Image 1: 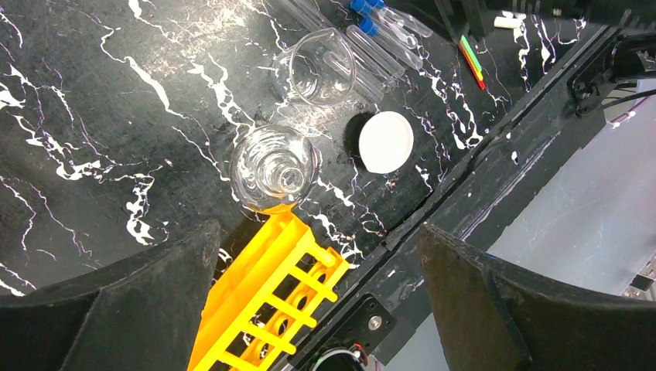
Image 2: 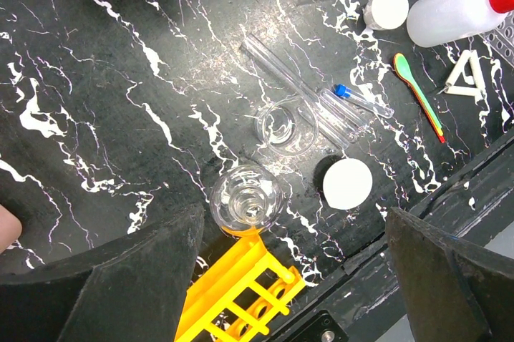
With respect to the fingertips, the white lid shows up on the right side of the frame.
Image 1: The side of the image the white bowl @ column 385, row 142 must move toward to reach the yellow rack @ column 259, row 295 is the left.
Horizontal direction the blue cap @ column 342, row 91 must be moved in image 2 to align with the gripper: left.
